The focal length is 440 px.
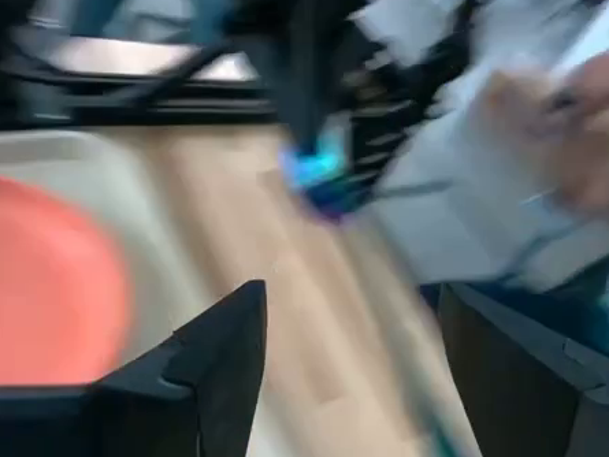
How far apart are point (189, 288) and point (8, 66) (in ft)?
0.918

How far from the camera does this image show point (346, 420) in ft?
1.228

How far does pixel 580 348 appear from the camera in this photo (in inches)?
2.72

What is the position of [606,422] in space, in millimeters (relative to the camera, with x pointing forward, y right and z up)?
(51, 36, -23)

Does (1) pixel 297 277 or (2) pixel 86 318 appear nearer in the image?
(2) pixel 86 318

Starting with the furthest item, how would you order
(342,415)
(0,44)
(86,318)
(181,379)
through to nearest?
(0,44) → (342,415) → (86,318) → (181,379)

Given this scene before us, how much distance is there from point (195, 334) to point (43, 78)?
48.5 cm

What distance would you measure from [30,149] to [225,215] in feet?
0.628

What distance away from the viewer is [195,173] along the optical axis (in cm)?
50.6

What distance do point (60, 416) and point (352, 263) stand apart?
47.1 cm

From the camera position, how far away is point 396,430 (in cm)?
38.4

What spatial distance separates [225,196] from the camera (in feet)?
1.634

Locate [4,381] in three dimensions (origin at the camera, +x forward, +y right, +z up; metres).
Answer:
(0.306, -0.202, -0.103)

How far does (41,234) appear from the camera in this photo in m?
0.363

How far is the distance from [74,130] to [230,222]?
19.0cm

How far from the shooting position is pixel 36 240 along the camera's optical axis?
36.3 cm

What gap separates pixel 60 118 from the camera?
0.458 metres

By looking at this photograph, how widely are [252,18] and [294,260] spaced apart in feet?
0.936

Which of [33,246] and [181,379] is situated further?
[33,246]

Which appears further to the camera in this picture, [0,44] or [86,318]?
[0,44]

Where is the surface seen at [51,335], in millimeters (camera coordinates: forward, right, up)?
(336, -188, -80)

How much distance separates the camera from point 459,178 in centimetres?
225.3

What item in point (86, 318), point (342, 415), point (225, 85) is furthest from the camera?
point (225, 85)
